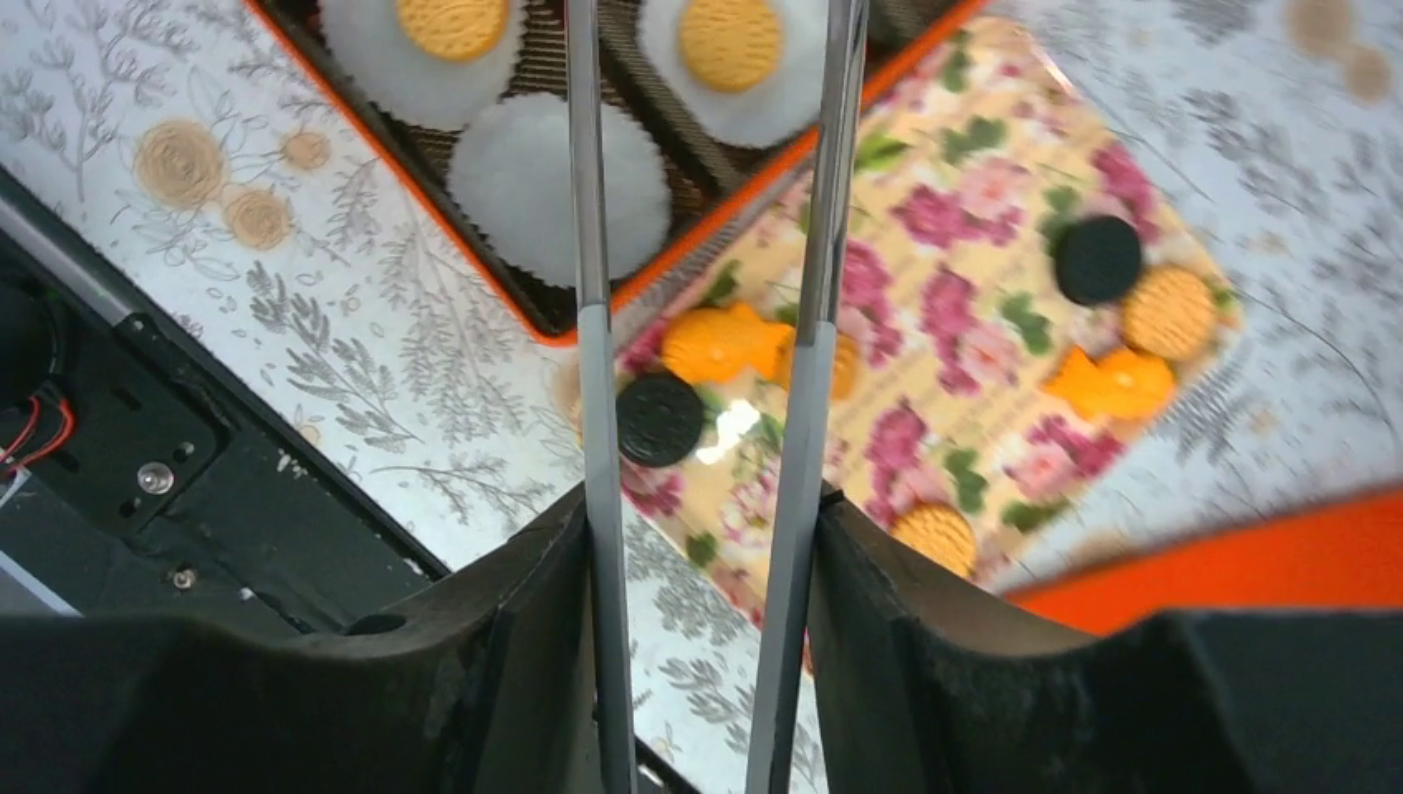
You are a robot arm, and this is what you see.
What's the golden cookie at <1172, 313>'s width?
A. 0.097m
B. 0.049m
B
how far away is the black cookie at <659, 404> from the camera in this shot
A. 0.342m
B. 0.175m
A
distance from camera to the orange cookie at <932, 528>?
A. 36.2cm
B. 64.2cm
A
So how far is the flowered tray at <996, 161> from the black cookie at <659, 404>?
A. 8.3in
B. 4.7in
A
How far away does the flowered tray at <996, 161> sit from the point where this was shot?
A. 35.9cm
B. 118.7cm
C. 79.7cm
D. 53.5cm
A
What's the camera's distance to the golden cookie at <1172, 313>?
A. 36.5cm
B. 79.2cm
A
